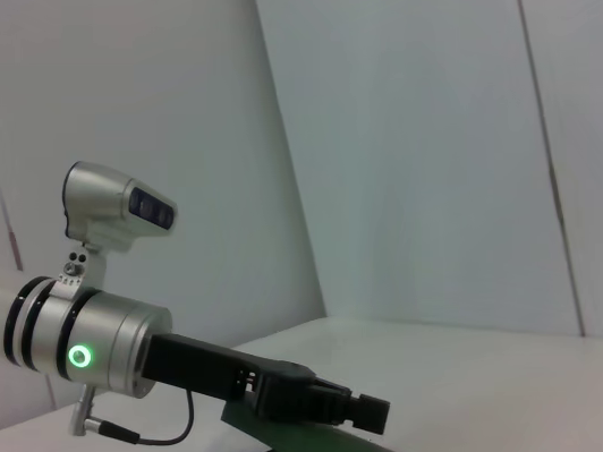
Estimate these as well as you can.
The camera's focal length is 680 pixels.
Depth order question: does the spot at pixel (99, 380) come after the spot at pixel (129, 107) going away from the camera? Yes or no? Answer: No
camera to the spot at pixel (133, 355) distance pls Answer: The spot at pixel (133, 355) sits about 15.3 in away.
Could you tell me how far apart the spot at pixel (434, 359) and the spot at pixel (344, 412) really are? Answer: It comes to 12.4 in.
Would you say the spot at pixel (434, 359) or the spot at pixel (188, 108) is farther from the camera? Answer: That would be the spot at pixel (188, 108).
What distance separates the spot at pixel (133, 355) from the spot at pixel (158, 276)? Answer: I get 19.4 in.
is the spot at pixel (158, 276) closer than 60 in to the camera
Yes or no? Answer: Yes
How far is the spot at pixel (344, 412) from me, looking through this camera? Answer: Roughly 15.5 in.
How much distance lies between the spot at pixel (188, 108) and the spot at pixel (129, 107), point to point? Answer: 3.2 in or so.
